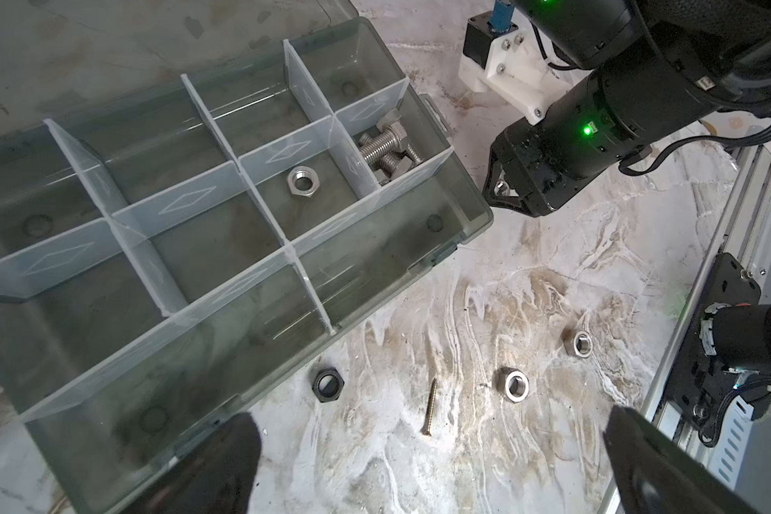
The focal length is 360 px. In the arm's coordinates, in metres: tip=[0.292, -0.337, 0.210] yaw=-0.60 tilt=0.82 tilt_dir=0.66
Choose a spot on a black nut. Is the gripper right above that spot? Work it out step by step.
Black nut: at (328, 383)
Spot straight below the gripper: (350, 382)
Offset right in the picture ≈ -0.016 m
Offset up in the picture ≈ 0.000 m
Picture right, in the arm's axes = (cos(yaw), sin(yaw)) = (cos(-0.60), sin(-0.60)) = (0.825, -0.565)
Picture up, in the arm's axes = (-sin(yaw), cos(yaw)) = (0.565, 0.825)
Move = offset right × picture right + offset up × picture up = -0.016 × (0.825, -0.565) + 0.000 × (0.565, 0.825) = (-0.013, 0.009) m
Target = tip + move = (0.292, -0.337) + (-0.013, 0.009) = (0.279, -0.328) m
Distance to move = √((-0.013)² + 0.009²) = 0.016 m
Lined up (within 0.02 m)? 0.016 < 0.02, so yes
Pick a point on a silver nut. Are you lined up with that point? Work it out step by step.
Silver nut: at (303, 180)
Spot straight below the gripper: (350, 382)
Offset right in the picture ≈ -0.050 m
Offset up in the picture ≈ 0.150 m
Picture right, in the arm's axes = (cos(yaw), sin(yaw)) = (cos(-0.60), sin(-0.60)) = (0.825, -0.565)
Picture up, in the arm's axes = (-sin(yaw), cos(yaw)) = (0.565, 0.825)
Move = offset right × picture right + offset up × picture up = -0.050 × (0.825, -0.565) + 0.150 × (0.565, 0.825) = (0.043, 0.152) m
Target = tip + move = (0.292, -0.337) + (0.043, 0.152) = (0.335, -0.185) m
Distance to move = √(0.043² + 0.152²) = 0.158 m
Lined up (within 0.02 m)? 0.158 ≥ 0.02, so no
